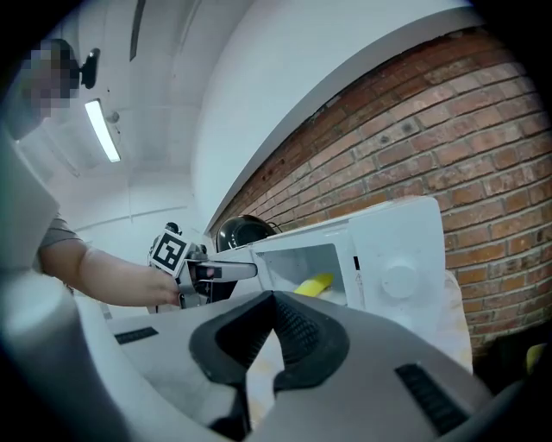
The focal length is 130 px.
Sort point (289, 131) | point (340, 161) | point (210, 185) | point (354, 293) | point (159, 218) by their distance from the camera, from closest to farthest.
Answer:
point (354, 293)
point (340, 161)
point (289, 131)
point (210, 185)
point (159, 218)

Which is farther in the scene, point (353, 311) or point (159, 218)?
point (159, 218)

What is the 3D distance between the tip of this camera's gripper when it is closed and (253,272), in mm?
116

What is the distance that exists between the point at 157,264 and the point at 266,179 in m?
0.719

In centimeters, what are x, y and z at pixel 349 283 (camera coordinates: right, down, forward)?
(11.7, 9.5, 18.1)

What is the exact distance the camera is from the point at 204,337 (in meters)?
0.045

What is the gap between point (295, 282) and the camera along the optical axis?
0.480m

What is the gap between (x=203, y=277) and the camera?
196 mm

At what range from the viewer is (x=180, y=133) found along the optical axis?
1.686 meters

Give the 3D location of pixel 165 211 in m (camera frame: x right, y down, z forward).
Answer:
(-2.320, -0.249, 2.241)

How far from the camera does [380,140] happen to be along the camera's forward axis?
30.4cm

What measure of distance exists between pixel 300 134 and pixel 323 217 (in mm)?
398

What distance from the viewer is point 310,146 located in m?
0.509

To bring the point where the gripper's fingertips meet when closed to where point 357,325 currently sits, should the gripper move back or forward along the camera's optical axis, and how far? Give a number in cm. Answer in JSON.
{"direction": "back", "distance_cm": 5.4}

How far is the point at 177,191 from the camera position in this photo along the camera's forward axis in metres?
2.460

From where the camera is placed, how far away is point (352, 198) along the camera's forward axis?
42.4 centimetres

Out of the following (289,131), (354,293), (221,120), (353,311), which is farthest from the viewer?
(221,120)

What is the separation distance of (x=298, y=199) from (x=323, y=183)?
0.154 metres

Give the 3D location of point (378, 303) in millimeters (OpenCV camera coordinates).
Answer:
(127, 99, 123)

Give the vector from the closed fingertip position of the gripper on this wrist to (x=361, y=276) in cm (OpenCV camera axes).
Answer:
(11.3, 1.3, 3.2)

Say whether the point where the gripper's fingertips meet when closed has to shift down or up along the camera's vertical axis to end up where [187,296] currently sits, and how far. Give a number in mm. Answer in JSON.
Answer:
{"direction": "down", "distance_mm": 71}

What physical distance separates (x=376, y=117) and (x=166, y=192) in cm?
340.5

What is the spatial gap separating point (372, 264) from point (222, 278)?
8.56 inches

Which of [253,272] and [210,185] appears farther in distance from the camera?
[210,185]

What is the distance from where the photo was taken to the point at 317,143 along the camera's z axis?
47.8cm

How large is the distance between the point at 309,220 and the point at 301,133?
0.407 m

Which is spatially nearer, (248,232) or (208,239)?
(248,232)
